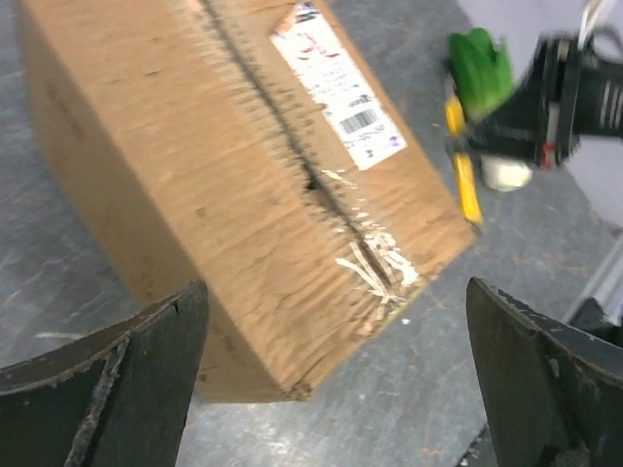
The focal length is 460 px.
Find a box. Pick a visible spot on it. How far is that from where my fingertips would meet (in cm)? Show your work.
Where the fingertips would meet: pixel (335, 290), depth ≈ 14.9 cm
Box: pixel (212, 163), depth ≈ 25.0 cm
Forward = object depth - fingertip depth = 25.0 - 14.9 = 10.1 cm
Right of the fingertips ≈ -6.8 cm
Down from the fingertips ≈ -5.5 cm
Straight-line distance = √(forward² + right² + down²) = √(10.1² + (-6.8)² + (-5.5)²) = 13.4 cm
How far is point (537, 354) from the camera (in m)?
0.094
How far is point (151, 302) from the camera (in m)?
0.339
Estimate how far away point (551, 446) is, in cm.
8.8
